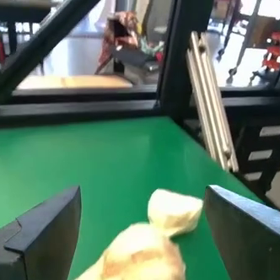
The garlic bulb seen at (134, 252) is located 2.8 centimeters from the end effector's fingertips.
